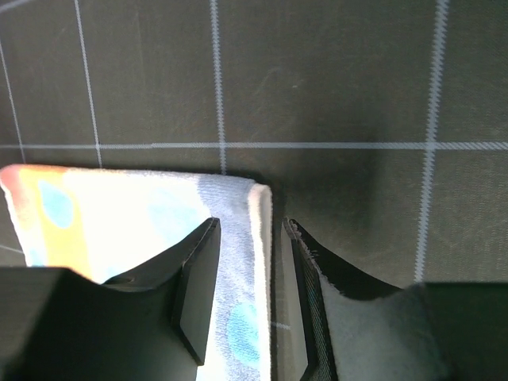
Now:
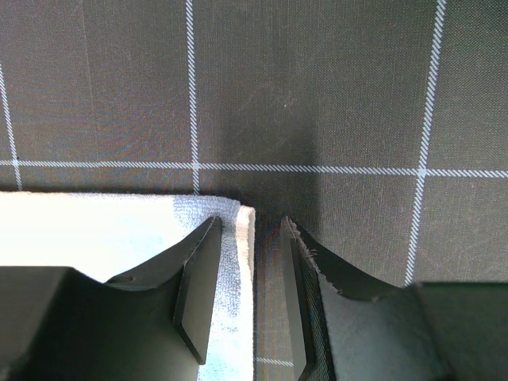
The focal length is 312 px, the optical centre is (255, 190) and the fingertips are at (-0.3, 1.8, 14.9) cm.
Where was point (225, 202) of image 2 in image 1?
[239, 181]
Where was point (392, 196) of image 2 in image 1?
[400, 171]
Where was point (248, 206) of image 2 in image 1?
[261, 184]
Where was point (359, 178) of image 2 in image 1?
[367, 153]
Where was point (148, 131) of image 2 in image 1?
[186, 116]
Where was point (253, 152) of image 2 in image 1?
[269, 131]
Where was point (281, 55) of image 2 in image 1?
[289, 39]
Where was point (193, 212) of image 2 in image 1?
[213, 191]
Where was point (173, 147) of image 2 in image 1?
[204, 129]
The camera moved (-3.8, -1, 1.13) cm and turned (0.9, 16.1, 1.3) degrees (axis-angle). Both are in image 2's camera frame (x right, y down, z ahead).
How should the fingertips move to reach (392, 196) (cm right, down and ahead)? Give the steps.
Same point in image 1: (400, 171)
Lens distortion: small
Without the rotation = (400, 171) rotated by (-0.9, -16.1, -1.3) degrees = (303, 175)
Shift in x = 303 − 392 = -89 px
Pixels from centre = 303 − 255 = 48 px
Depth = (focal length × move right − pixels from centre × move ahead) / shift = (312 × (-3.8) − 48 × 1.13) / (-89) = (-1185.6 − 54.24) / (-89) = -1239.84 / (-89) = 13.9 cm
Right of the camera = (x − centre x) × depth / focal length = (392 − 255) × 13.9 / 312 = 6.1 cm
Down from the camera = (y − centre y) × depth / focal length = (196 − 190) × 13.9 / 312 = 0.3 cm
Offset = (right, down, depth) − fingertips = (6.1, 0.3, 13.9) − (-0.3, 1.8, 14.9) = (6.4, -1.5, -1.0) cm
Between the fingers? no
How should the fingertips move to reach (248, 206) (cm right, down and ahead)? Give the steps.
Same point in image 1: (261, 184)
Lens distortion: small
Without the rotation = (261, 184) rotated by (-0.9, -16.1, -1.3) degrees = (171, 190)
Shift in x = 171 − 248 = -77 px
Pixels from centre = 171 − 255 = -84 px
Depth = (focal length × move right − pixels from centre × move ahead) / shift = (312 × (-3.8) − (-84) × 1.13) / (-77) = (-1185.6 − (-94.92)) / (-77) = -1090.68 / (-77) = 14.2 cm
Right of the camera = (x − centre x) × depth / focal length = (248 − 255) × 14.2 / 312 = -0.3 cm
Down from the camera = (y − centre y) × depth / focal length = (206 − 190) × 14.2 / 312 = 0.7 cm
Offset = (right, down, depth) − fingertips = (-0.3, 0.7, 14.2) − (-0.3, 1.8, 14.9) = (0.0, -1.1, -0.7) cm
Between the fingers? maybe
